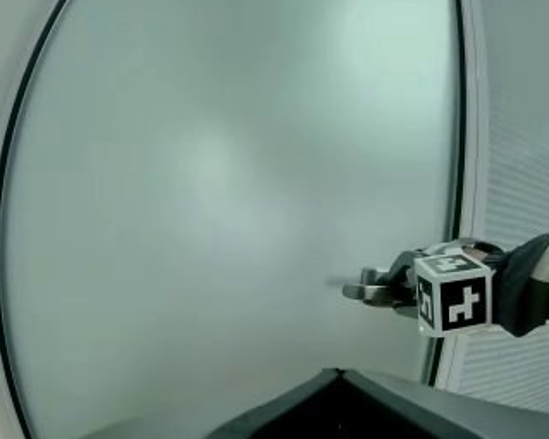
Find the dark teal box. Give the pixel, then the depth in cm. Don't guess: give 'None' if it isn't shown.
None
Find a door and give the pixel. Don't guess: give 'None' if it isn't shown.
x=234, y=157
